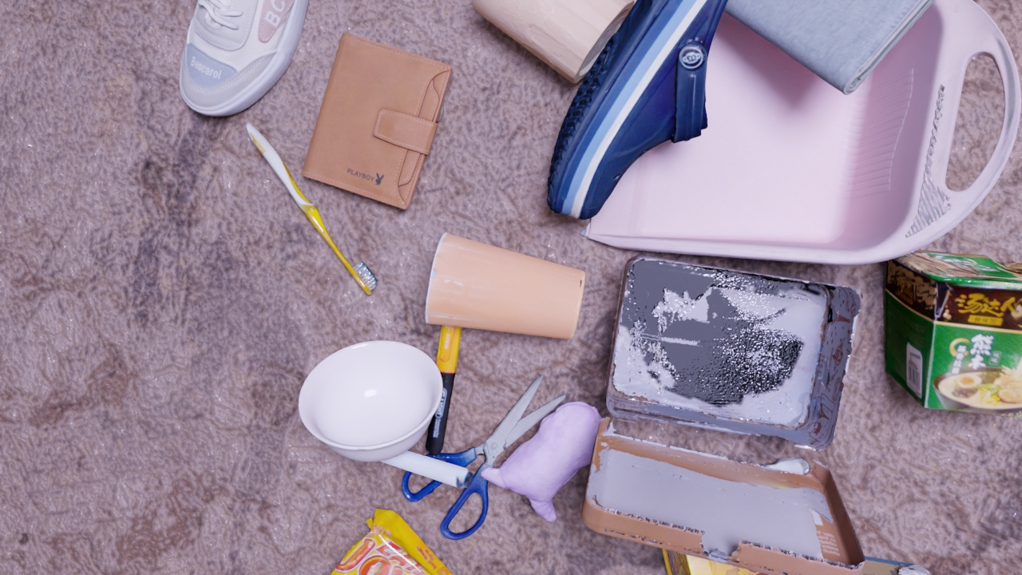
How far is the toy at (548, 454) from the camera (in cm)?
62.7
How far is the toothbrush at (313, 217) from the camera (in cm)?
65.8
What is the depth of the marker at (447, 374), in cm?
64.5
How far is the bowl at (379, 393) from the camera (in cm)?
62.6
